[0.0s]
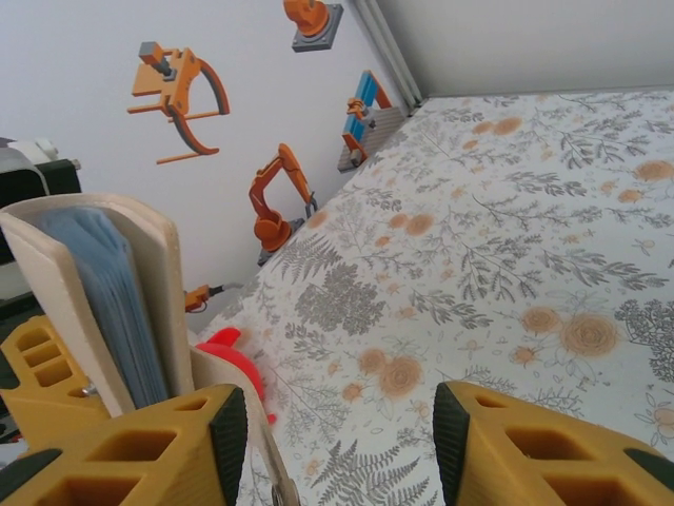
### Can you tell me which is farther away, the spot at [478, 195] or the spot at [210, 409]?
The spot at [478, 195].

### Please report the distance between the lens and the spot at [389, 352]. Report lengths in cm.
44.6 cm.

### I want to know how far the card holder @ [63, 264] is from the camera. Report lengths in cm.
9.2 cm.

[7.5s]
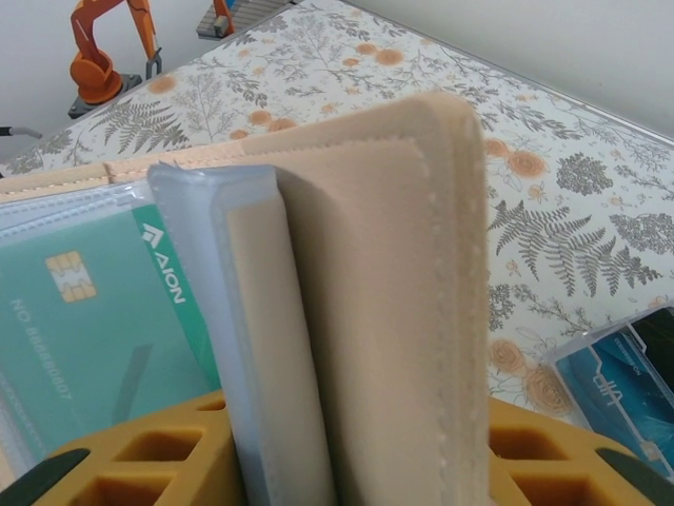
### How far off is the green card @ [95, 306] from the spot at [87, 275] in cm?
0.8 cm.

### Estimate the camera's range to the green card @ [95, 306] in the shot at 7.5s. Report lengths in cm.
9.8 cm.

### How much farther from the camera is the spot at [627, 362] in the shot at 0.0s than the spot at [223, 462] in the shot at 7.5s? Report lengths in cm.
25.0 cm.

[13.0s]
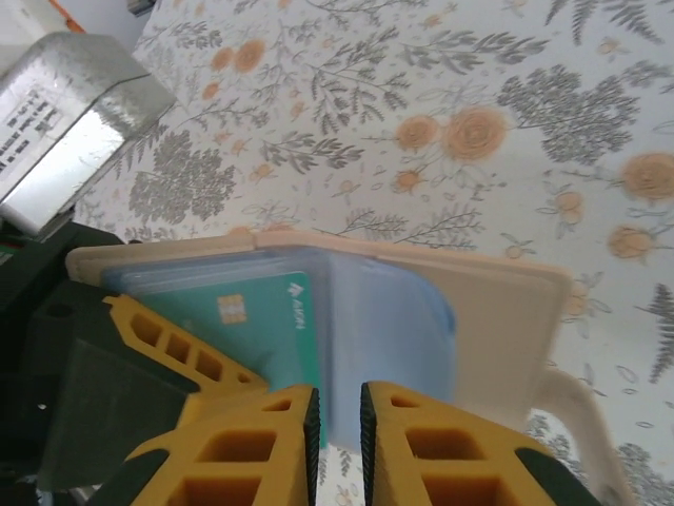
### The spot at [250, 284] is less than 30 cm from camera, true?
Yes.

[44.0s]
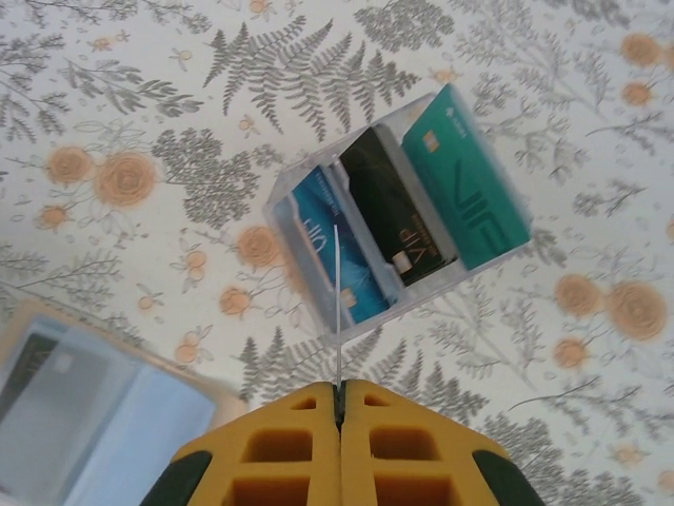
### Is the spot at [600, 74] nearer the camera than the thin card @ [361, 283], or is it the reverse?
The thin card @ [361, 283].

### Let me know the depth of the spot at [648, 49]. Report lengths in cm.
31.9 cm.

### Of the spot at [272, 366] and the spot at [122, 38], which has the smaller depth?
The spot at [272, 366].

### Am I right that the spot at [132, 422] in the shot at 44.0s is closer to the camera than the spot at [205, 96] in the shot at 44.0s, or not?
Yes.

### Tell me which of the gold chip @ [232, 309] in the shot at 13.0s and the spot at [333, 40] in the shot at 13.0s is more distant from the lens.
The spot at [333, 40] in the shot at 13.0s.

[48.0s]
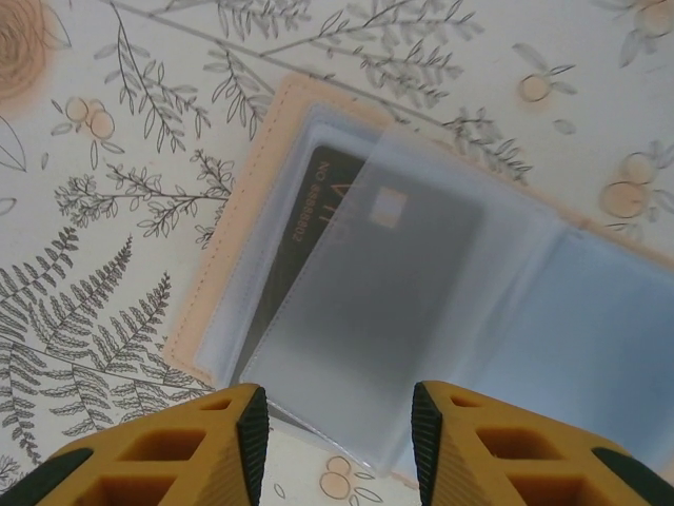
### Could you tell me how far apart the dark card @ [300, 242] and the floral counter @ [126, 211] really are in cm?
6.5 cm.

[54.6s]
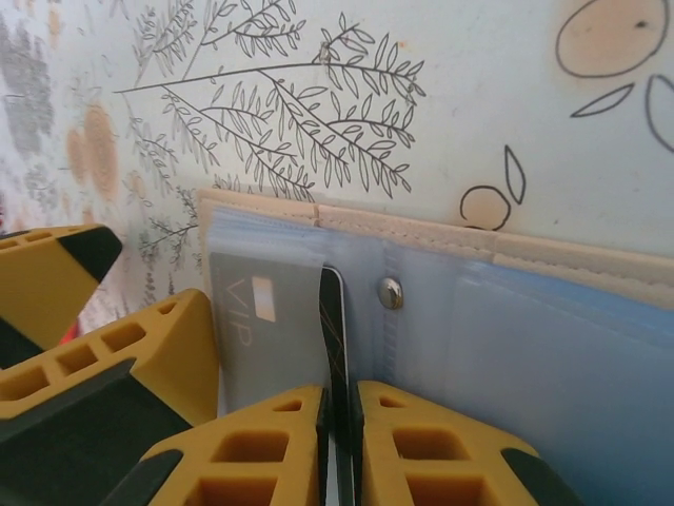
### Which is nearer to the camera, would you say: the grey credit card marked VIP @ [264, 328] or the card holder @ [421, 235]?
The card holder.

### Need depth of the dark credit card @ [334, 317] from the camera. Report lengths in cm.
9.5 cm.

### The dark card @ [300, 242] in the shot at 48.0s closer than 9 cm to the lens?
No.

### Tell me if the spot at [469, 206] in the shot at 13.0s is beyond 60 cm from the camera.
No.

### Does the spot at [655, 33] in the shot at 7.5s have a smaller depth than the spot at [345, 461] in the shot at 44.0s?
No.

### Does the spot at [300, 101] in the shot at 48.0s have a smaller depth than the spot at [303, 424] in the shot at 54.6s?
No.

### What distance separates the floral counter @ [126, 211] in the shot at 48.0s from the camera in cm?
14.5 cm.

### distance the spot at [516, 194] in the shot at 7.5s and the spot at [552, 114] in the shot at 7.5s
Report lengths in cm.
14.5 cm.

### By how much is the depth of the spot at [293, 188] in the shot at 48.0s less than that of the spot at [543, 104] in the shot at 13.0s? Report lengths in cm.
13.8 cm.

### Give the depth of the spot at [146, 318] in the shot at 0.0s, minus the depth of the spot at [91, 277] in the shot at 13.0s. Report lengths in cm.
-2.1 cm.

